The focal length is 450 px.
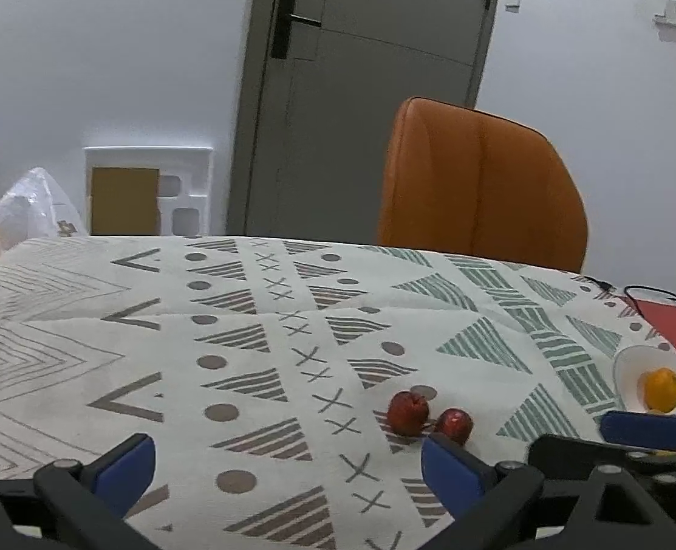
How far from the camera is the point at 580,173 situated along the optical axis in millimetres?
1176

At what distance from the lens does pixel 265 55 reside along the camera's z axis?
1422 millimetres

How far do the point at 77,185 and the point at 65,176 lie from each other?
0.191 ft

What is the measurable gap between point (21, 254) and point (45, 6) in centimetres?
138.4

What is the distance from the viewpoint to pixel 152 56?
1321mm

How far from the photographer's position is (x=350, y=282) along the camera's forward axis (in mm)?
391

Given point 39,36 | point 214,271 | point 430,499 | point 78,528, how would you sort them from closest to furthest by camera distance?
point 78,528
point 430,499
point 214,271
point 39,36

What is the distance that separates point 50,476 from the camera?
0.243ft

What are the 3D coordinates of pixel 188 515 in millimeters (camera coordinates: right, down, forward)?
(-63, 103, 167)

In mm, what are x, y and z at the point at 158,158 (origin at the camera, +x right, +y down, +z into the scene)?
(-618, -425, 1467)

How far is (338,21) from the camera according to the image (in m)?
1.423

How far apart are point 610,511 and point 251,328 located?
0.857ft

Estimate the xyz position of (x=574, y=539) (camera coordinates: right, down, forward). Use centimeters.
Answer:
(4.1, 4.2, 5.8)

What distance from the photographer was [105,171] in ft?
4.595

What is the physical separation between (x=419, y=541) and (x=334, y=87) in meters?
1.572

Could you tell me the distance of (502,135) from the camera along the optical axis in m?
0.792

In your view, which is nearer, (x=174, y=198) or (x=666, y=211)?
(x=666, y=211)

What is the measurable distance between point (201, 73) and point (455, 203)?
3.561ft

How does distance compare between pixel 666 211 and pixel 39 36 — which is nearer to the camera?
pixel 666 211

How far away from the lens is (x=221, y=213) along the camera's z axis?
1636mm

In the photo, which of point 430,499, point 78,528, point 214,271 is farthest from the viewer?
point 214,271

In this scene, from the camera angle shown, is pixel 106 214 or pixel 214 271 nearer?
pixel 214 271

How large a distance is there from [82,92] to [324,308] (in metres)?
1.449
